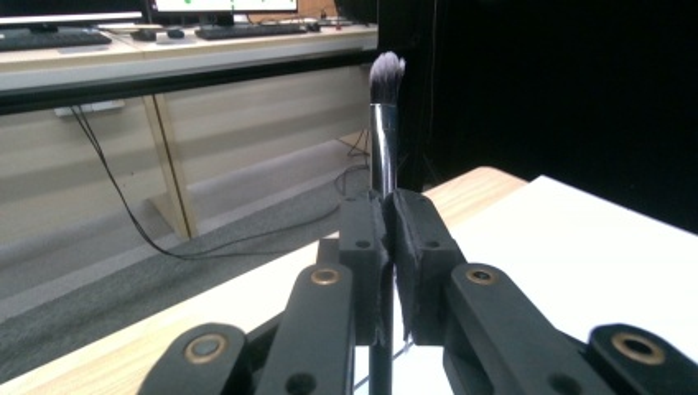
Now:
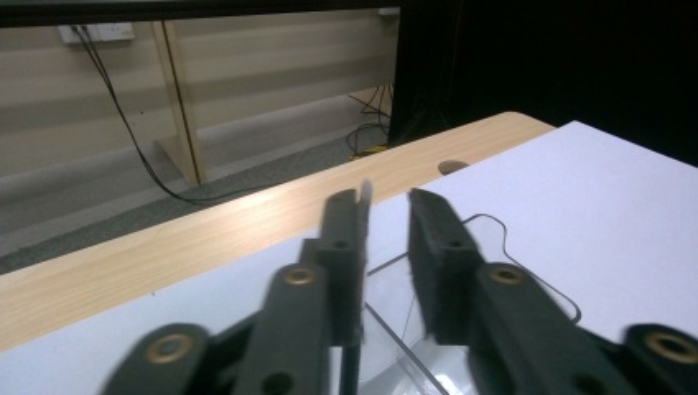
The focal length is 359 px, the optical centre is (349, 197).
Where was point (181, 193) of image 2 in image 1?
[172, 249]
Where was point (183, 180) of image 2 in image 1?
[174, 234]
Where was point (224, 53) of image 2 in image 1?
[211, 112]
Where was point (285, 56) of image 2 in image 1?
[271, 110]
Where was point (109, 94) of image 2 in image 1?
[99, 159]
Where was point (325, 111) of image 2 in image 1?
[312, 156]
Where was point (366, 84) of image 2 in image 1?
[350, 130]
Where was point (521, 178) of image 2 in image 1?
[493, 243]
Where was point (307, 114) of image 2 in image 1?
[294, 160]
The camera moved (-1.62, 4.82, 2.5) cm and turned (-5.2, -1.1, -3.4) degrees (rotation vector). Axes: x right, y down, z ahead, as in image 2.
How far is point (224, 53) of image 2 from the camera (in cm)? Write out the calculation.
Same point in image 1: (211, 112)
Lens distortion: small
Corrected for the turn = (211, 112) rotated by (5.2, 1.1, 3.4) degrees = (222, 69)
Parallax in y = 69 - 53 = 16 px
Pixels from centre = 69 - 197 = -128 px
Depth = (focal length · move down - pixels from centre · move ahead) / parallax = (359 · 4.82 - (-128) · 2.5) / 16 = (1730.38 - (-320)) / 16 = 2050.38 / 16 = 128.1 cm
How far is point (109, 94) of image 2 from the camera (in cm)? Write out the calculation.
Same point in image 1: (99, 159)
Lens distortion: small
Corrected for the turn = (99, 159) rotated by (5.2, 1.1, 3.4) degrees = (109, 112)
Parallax in y = 112 - 94 = 18 px
Pixels from centre = 112 - 197 = -85 px
Depth = (focal length · move down - pixels from centre · move ahead) / parallax = (359 · 4.82 - (-85) · 2.5) / 18 = (1730.38 - (-212.5)) / 18 = 1942.88 / 18 = 107.9 cm
